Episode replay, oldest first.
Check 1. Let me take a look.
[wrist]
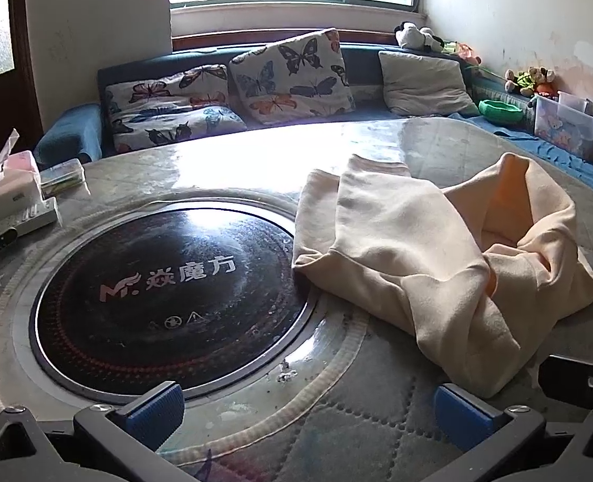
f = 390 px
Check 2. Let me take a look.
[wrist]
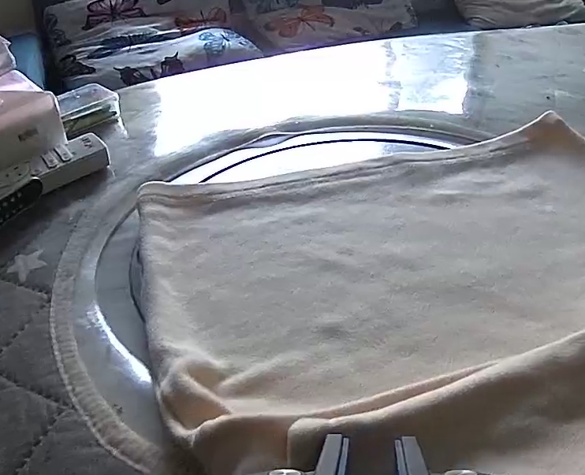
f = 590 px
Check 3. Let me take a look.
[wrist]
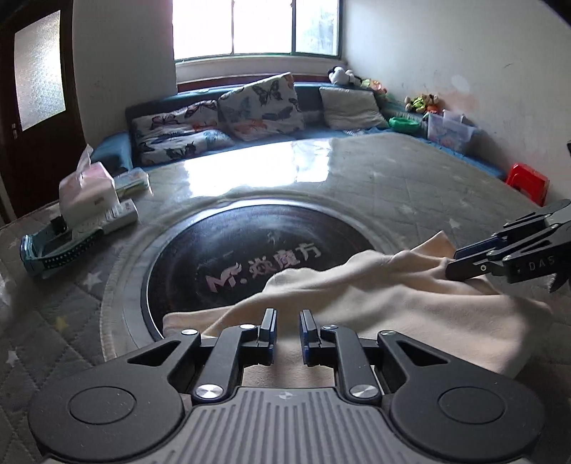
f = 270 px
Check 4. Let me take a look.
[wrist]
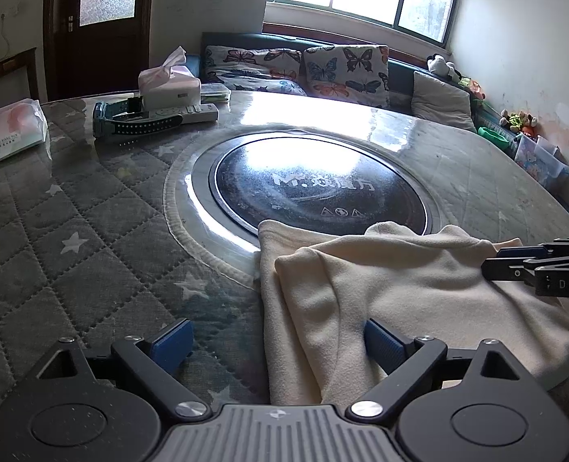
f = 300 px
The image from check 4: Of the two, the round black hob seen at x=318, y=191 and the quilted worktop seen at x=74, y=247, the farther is the round black hob.
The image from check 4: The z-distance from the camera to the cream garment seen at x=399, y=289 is 0.6 ft.
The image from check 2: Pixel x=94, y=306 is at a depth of 0.9 ft.
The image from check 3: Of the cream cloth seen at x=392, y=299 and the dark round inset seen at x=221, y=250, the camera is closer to the cream cloth.
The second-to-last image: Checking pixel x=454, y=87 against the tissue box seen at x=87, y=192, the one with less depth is the tissue box seen at x=87, y=192.
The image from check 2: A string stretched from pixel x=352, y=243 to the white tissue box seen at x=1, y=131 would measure 0.9 ft.
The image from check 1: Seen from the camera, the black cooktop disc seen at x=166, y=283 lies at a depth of 1.0 ft.
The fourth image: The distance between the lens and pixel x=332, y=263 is 0.6 ft.
